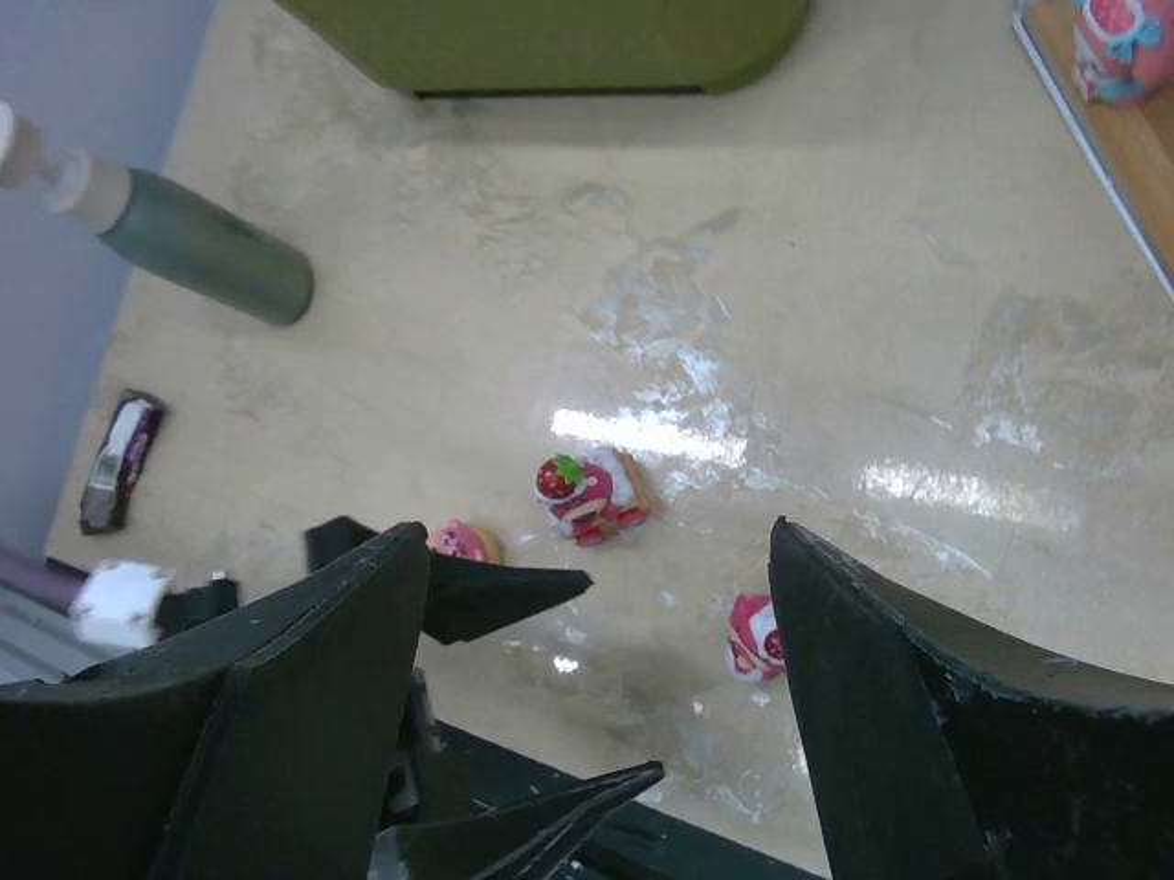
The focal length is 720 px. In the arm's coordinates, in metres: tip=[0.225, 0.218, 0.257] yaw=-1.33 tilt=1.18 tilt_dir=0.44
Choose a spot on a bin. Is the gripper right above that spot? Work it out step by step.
Bin: at (549, 46)
Where the gripper would land: (807, 598)
Offset right in the image ≈ -0.115 m
Offset up in the image ≈ 0.319 m
Image right, in the arm's axes = (cos(yaw), sin(yaw)) = (cos(-1.33), sin(-1.33)) = (0.238, -0.971)
Image up, in the arm's axes = (-sin(yaw), cos(yaw)) = (0.971, 0.238)
Move = offset right × image right + offset up × image up = -0.115 × (0.238, -0.971) + 0.319 × (0.971, 0.238) = (0.282, 0.188) m
Target = tip + move = (0.225, 0.218) + (0.282, 0.188) = (0.507, 0.406) m
Length of the move = √(0.282² + 0.188²) = 0.339 m
Lined up (within 0.02 m)? 0.339 ≥ 0.02, so no
